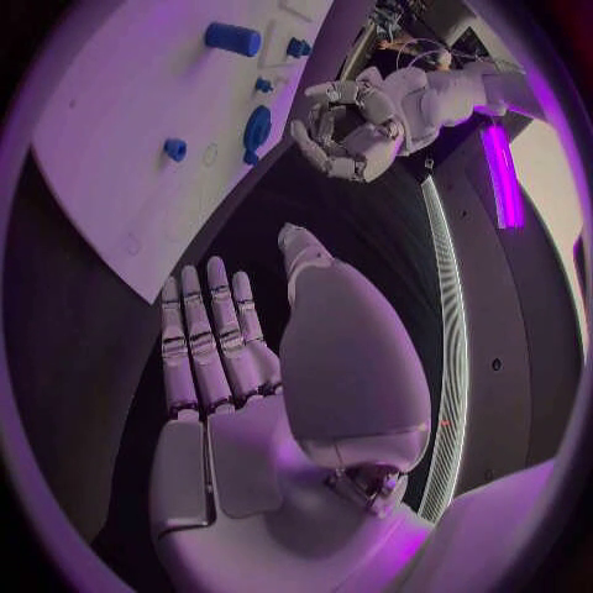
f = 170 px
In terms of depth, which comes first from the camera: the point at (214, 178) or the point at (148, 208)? the point at (148, 208)
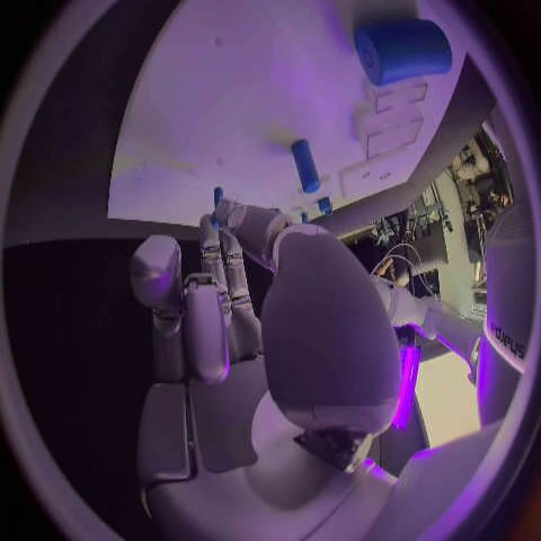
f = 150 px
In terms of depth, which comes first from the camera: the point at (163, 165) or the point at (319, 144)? the point at (163, 165)
